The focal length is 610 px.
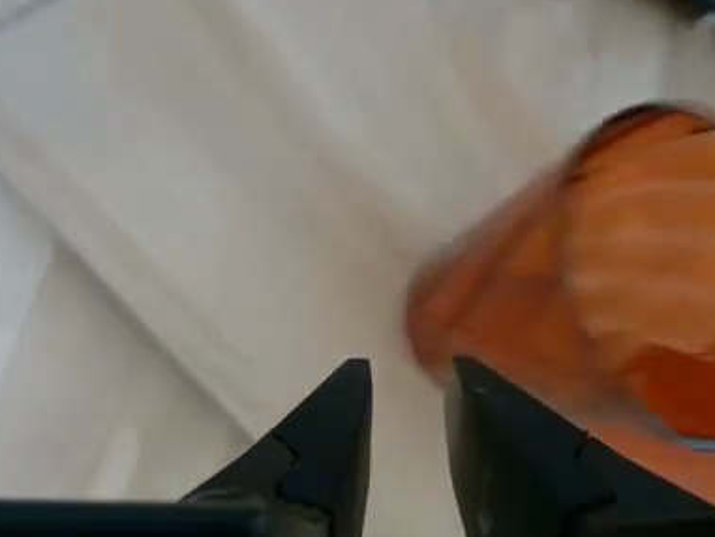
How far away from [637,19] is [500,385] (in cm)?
39.0

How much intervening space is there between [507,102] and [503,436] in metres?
0.25

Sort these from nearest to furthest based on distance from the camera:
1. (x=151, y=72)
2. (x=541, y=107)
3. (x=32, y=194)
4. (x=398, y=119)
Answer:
(x=32, y=194)
(x=151, y=72)
(x=398, y=119)
(x=541, y=107)

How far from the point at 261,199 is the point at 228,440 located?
104 mm

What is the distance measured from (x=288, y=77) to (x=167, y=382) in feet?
0.45

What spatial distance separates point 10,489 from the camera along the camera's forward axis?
228mm

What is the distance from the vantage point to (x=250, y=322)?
23.0 centimetres

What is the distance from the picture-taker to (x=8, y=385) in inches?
9.23

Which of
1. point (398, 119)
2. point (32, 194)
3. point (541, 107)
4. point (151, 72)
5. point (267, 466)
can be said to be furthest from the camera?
point (541, 107)

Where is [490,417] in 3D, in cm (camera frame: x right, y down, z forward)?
(1.7, 1.9, 7.9)

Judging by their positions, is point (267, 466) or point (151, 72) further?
point (151, 72)

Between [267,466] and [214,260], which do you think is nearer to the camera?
[267,466]

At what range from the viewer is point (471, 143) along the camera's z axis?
282 millimetres

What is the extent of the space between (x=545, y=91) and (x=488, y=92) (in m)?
0.08

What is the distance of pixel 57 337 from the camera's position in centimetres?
24.4

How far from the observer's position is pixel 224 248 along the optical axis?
0.761 feet

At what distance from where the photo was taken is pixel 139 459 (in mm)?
246

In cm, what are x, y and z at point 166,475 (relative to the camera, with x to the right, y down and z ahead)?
(-7.9, 8.6, 24.8)

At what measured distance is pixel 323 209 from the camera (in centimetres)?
24.9

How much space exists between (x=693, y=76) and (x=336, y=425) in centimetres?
42.6

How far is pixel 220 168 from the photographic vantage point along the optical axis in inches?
9.37

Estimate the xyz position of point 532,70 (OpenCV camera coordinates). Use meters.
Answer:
(0.102, -0.116, 0.356)

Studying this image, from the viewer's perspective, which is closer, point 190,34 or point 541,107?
point 190,34
